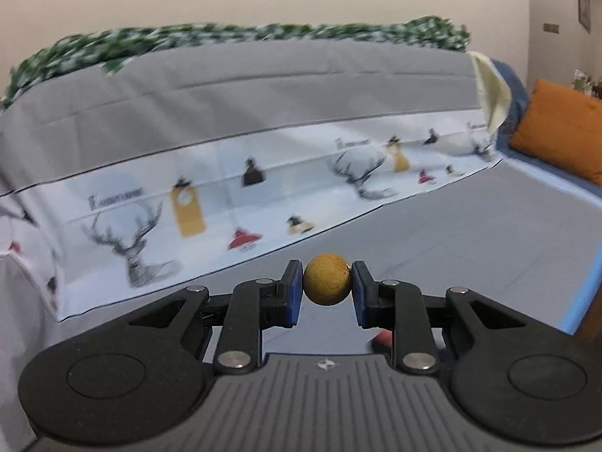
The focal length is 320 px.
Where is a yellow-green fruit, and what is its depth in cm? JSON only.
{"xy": [327, 282], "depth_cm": 13.6}
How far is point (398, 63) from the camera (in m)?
0.925
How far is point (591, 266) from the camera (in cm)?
54.7
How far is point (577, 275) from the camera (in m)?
0.531
